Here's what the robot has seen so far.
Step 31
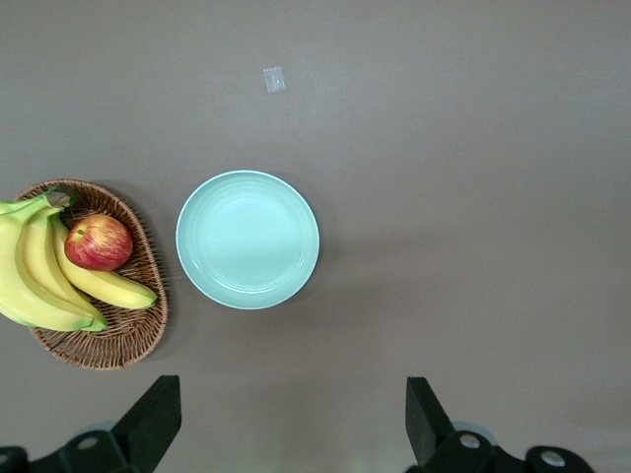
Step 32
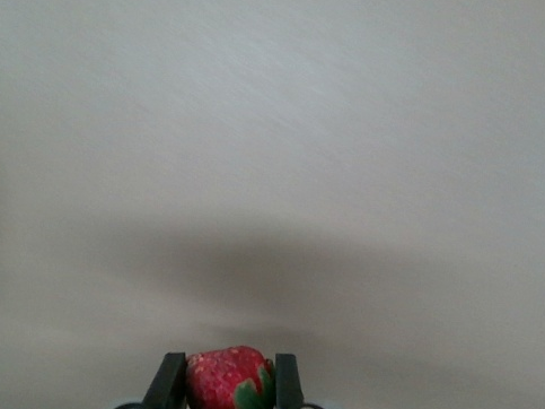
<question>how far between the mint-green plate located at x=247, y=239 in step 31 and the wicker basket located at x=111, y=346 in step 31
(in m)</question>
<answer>0.262m</answer>
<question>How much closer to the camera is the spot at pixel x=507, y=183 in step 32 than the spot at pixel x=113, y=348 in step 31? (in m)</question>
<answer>0.340m</answer>
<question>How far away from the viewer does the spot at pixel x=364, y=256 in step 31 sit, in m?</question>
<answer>0.563m</answer>
